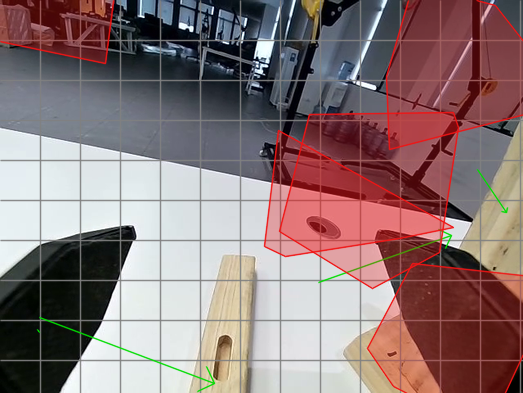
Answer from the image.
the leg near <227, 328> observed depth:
0.188 m.
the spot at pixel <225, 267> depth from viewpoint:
0.241 m.
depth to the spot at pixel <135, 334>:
0.195 m.
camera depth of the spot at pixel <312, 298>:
0.265 m.
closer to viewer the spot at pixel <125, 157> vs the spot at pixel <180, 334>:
The spot at pixel <180, 334>.
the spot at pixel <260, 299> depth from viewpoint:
0.249 m.
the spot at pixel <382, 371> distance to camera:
0.190 m.
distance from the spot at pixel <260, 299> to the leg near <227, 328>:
0.066 m.
